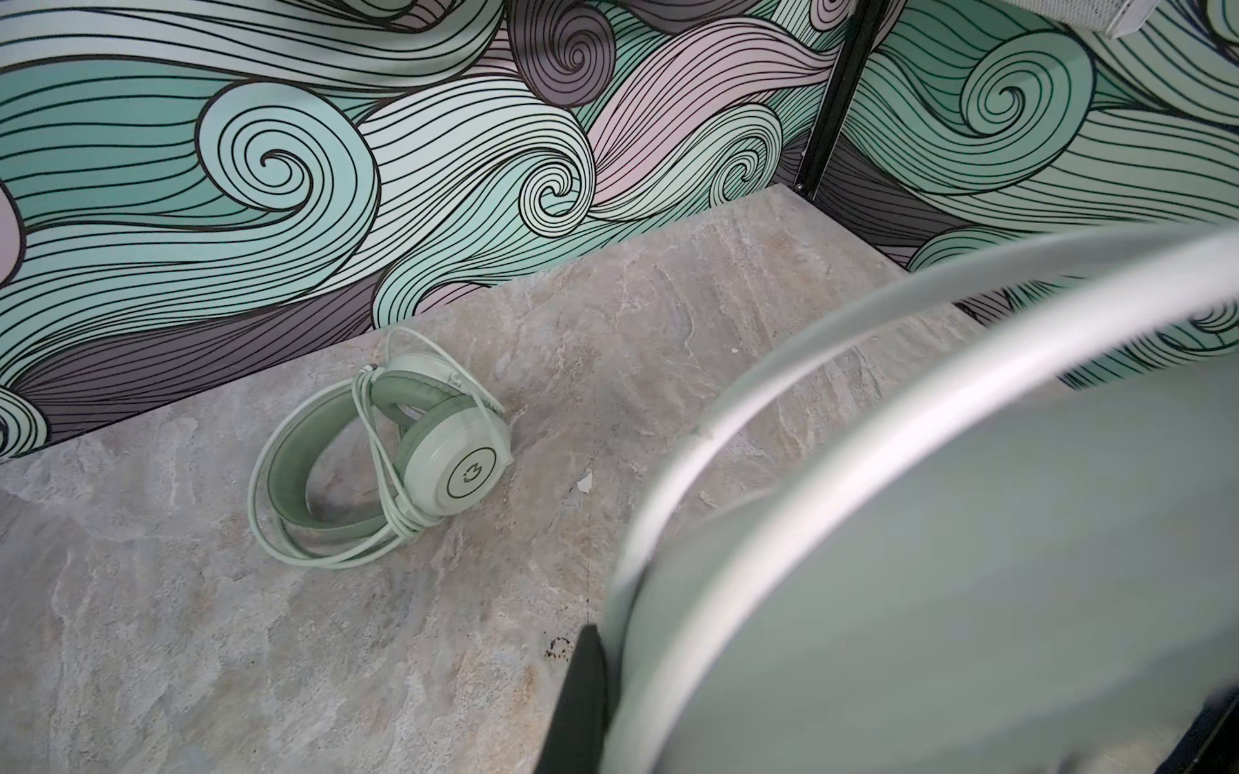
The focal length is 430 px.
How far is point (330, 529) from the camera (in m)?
0.36
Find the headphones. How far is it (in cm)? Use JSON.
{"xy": [449, 463], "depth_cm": 35.6}
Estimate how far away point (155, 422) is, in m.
0.47
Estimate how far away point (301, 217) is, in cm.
46.1
